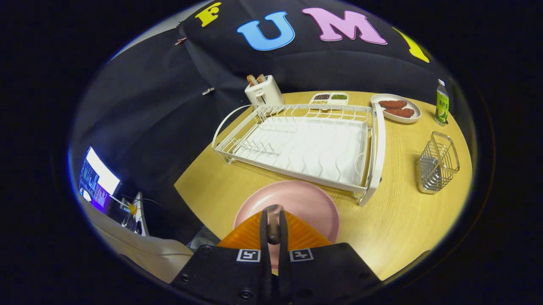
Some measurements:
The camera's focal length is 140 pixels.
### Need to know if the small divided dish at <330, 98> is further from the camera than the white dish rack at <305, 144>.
yes

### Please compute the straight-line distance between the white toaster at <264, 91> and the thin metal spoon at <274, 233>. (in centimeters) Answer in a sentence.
The 3D distance between the white toaster at <264, 91> and the thin metal spoon at <274, 233> comes to 52.0 cm.

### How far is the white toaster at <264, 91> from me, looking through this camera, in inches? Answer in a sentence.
The depth of the white toaster at <264, 91> is 18.5 in.

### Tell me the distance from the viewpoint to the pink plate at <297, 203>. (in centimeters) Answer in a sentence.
The pink plate at <297, 203> has a depth from the camera of 24.2 cm.

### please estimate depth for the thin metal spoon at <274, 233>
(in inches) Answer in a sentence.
The thin metal spoon at <274, 233> lies at roughly 4.0 in from the camera.

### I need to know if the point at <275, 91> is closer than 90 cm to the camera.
yes

